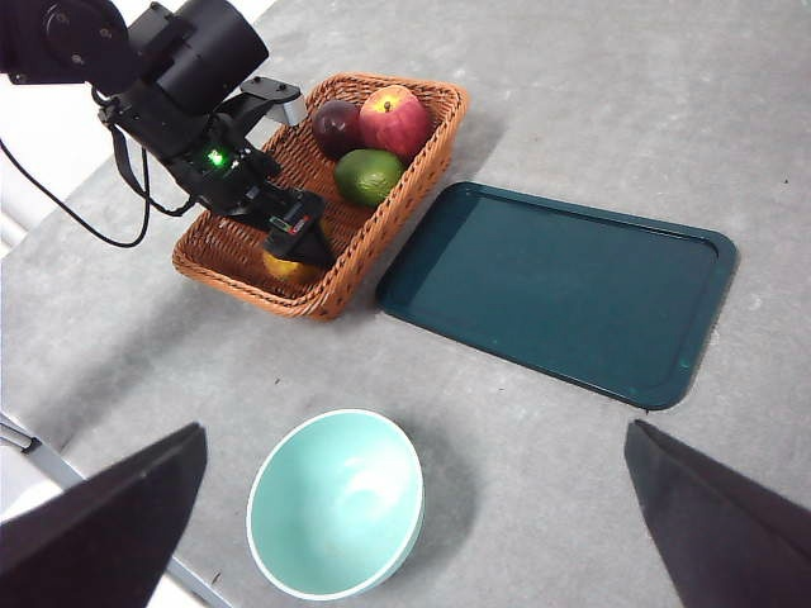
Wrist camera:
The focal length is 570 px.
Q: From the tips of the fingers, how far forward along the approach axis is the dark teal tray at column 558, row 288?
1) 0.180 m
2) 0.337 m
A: 2) 0.337 m
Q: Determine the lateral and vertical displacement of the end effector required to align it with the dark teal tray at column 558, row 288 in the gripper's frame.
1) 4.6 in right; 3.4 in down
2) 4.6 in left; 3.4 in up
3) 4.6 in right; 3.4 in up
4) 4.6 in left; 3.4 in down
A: 1) 4.6 in right; 3.4 in down
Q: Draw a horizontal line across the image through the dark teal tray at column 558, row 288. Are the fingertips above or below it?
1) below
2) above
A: 1) below
